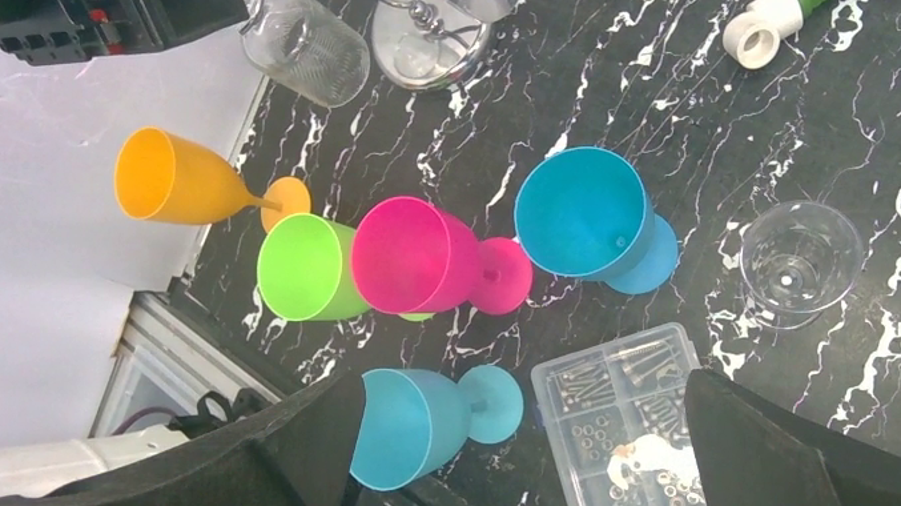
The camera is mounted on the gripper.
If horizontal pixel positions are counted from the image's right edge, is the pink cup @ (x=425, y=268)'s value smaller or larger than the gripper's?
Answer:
Larger
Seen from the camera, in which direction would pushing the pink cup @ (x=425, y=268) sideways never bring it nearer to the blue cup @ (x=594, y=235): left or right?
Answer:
Left
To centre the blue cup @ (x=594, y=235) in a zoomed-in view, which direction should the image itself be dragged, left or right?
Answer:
Left
